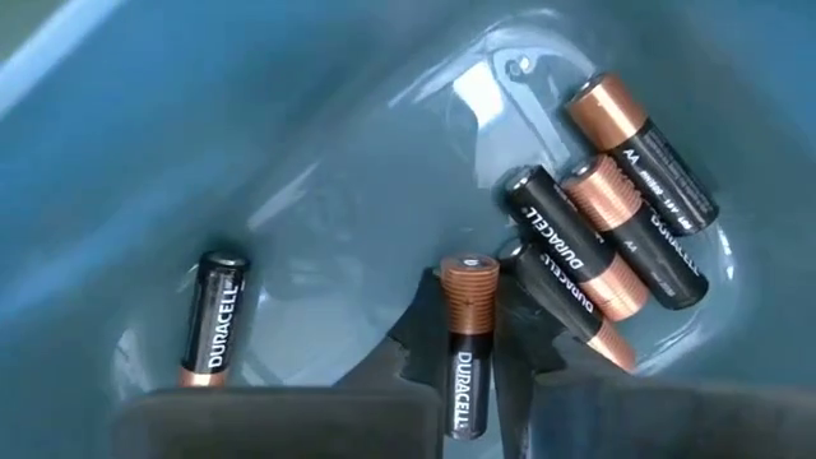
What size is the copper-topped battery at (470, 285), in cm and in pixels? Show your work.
Real size ≈ 1.9 cm
Edge pixels: (470, 255), (470, 334)
Size in the image = 334 - 255 = 79 px
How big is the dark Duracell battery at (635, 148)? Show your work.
Real size ≈ 4.9 cm
Edge pixels: (584, 84), (700, 230)
Size in the image = √((700 - 584)² + (230 - 84)²) = 186 px
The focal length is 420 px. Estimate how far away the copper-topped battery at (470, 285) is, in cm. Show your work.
Depth = focal length × real size / size in the image = 420 × 1.9 / 79 = 10.1 cm
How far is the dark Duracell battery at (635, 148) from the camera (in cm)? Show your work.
Depth = focal length × real size / size in the image = 420 × 4.9 / 186 = 11.1 cm
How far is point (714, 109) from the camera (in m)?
0.095
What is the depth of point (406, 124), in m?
0.110
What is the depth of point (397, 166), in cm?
11.4
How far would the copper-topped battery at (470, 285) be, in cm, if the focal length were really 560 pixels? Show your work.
Depth = focal length × real size / size in the image = 560 × 1.9 / 79 = 13.5 cm
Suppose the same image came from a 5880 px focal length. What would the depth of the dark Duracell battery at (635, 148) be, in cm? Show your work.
Depth = focal length × real size / size in the image = 5880 × 4.9 / 186 = 154.9 cm
